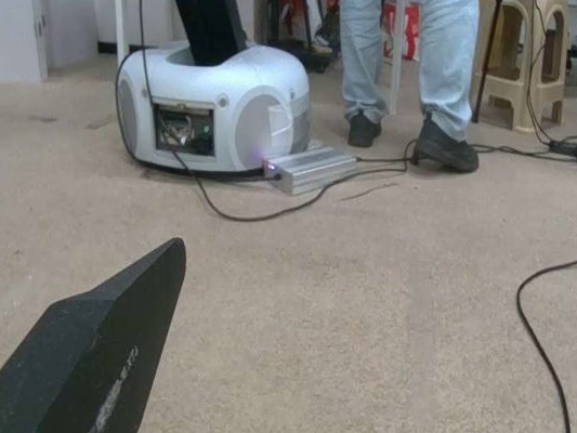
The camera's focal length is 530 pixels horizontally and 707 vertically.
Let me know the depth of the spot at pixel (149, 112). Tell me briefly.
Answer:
5.0 feet, roughly.
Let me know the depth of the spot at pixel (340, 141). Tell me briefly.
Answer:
6.1 feet, roughly.
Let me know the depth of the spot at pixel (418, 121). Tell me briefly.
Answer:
6.8 feet, roughly.
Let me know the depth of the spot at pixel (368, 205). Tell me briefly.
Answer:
4.6 feet, roughly.
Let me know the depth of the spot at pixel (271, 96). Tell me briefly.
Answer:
5.0 feet, roughly.
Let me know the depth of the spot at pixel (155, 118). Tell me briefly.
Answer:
5.0 feet, roughly.
